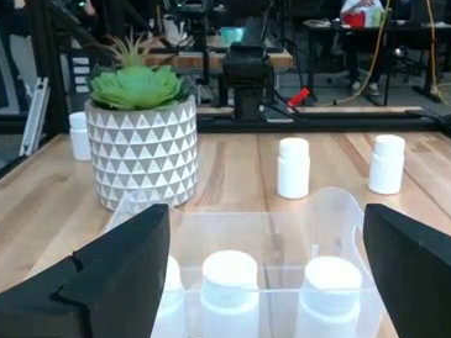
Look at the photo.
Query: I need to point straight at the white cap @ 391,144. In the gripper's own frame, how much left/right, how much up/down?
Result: The gripper should go 7.0in right and 4.1in down.
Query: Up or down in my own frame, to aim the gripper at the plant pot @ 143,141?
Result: It's down in the gripper's frame.
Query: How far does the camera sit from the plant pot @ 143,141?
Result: I'd estimate 17.3in.
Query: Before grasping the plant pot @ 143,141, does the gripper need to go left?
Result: Yes.
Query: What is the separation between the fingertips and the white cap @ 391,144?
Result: 17.1in, roughly.
